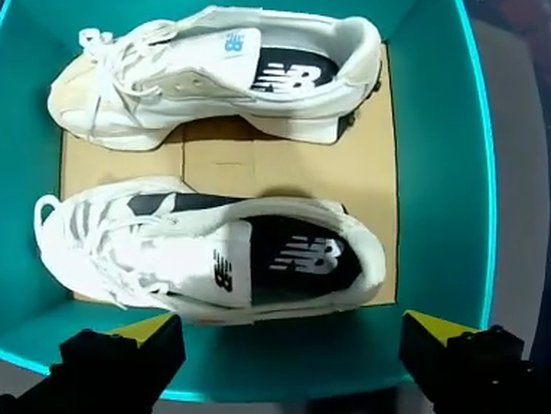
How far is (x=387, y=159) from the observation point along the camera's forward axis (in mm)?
291

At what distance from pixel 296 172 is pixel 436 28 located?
7.17 inches

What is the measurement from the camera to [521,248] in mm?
311

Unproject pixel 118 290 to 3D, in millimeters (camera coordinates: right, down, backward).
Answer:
(-116, 61, -199)

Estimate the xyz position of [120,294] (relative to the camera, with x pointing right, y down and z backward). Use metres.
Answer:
(-0.116, 0.065, -0.200)

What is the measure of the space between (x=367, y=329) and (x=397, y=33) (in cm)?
28.6

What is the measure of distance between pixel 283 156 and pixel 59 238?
217mm

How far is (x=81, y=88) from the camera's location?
0.200 metres

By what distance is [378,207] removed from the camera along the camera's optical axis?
0.290m

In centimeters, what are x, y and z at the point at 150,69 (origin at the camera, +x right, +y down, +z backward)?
(-8.8, -9.5, -18.6)

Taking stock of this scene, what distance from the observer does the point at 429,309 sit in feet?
0.745

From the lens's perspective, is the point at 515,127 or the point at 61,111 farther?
the point at 515,127

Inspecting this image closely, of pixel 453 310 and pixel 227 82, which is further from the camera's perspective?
pixel 453 310

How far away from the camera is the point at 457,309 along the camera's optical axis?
0.607 feet

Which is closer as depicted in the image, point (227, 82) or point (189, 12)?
point (227, 82)

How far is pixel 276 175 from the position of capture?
0.934ft

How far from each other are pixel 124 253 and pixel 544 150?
1.733 ft

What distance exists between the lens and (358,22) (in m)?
0.165

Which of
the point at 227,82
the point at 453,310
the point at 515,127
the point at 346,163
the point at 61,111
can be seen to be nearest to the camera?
the point at 227,82

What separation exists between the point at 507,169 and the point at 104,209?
0.441 metres

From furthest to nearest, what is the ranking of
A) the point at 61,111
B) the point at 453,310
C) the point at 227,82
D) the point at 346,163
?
the point at 346,163 > the point at 61,111 > the point at 453,310 > the point at 227,82

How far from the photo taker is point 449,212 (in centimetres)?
20.3

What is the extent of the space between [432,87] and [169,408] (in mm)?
423
